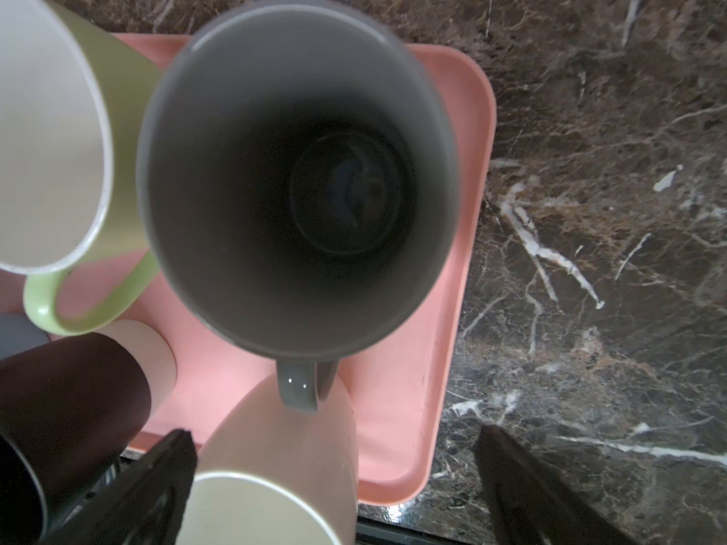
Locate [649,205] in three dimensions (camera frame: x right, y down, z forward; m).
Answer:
(0.151, -0.034, 0.178)

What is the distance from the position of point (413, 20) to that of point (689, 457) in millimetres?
294

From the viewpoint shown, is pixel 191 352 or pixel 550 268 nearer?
pixel 550 268

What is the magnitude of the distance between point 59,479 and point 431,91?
8.07 inches

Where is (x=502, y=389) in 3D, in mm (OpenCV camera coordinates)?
(89, 71, 208)

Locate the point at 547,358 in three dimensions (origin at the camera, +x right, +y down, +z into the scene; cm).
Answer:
(11.2, 5.0, 20.1)

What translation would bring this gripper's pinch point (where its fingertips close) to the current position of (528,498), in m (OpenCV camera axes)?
(0.047, -0.001, -0.020)

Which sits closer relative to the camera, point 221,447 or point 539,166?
point 221,447

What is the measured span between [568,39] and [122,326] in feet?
1.015

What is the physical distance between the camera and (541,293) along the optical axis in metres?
0.192

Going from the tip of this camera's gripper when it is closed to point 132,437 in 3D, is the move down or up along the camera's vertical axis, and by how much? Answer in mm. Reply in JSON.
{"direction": "down", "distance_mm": 46}

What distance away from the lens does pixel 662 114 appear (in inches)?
6.60

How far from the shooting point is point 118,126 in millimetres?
84

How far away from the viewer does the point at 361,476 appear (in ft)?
0.747

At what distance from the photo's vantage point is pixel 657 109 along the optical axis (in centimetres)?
16.7

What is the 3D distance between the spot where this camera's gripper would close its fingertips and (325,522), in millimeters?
37

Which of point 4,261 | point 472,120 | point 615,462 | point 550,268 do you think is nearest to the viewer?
point 4,261

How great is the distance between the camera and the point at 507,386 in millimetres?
207

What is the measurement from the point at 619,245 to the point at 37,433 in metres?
0.303

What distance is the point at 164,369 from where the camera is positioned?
204 millimetres

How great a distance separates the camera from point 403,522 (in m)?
0.239

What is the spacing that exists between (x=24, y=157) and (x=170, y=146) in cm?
9.5

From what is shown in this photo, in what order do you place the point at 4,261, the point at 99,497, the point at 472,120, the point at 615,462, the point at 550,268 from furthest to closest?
the point at 615,462, the point at 550,268, the point at 472,120, the point at 4,261, the point at 99,497

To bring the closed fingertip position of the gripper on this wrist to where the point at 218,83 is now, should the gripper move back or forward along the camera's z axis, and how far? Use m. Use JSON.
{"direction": "back", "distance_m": 0.017}

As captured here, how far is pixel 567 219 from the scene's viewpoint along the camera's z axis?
7.15 inches

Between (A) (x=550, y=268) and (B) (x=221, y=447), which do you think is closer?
(B) (x=221, y=447)

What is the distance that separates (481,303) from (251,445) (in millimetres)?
147
